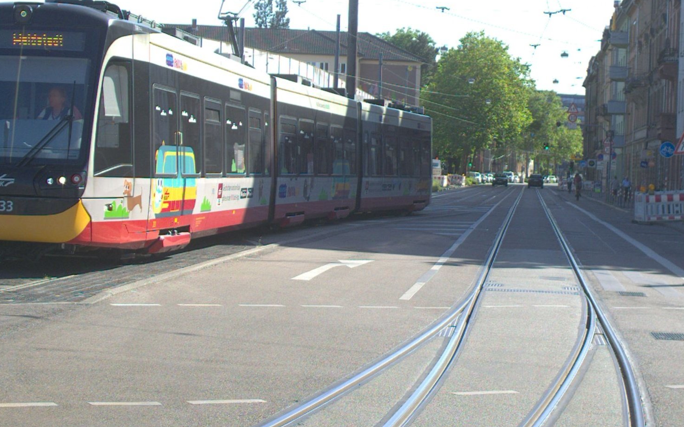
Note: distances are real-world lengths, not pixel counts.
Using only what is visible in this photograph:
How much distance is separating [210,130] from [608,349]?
1088 cm

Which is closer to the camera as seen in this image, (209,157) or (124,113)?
(124,113)

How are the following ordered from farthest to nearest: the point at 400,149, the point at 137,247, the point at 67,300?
the point at 400,149, the point at 137,247, the point at 67,300

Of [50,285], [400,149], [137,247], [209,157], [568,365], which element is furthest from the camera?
[400,149]

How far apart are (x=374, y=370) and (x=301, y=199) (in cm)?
2094

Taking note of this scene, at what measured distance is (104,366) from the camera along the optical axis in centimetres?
1233

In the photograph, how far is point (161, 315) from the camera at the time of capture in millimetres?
16210

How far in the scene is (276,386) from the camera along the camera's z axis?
11689 mm

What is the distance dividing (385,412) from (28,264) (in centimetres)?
1032

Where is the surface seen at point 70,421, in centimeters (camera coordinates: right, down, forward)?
(-167, 127, 979)

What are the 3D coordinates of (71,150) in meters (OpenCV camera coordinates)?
(-3.42, -0.79, 20.13)

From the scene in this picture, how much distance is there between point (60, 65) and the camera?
20121 mm

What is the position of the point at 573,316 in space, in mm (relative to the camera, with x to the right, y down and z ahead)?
(2671, 1184, 18412)

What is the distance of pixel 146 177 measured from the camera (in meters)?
20.8

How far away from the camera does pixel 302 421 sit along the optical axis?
33.5 feet

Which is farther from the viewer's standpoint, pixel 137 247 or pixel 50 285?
pixel 137 247

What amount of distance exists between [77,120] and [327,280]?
13.3ft

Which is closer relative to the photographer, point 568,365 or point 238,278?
point 568,365

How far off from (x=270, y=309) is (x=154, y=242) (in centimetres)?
434

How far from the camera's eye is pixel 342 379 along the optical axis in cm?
1228

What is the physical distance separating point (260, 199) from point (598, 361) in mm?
15804

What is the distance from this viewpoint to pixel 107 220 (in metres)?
19.9

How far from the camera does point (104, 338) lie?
14141 millimetres
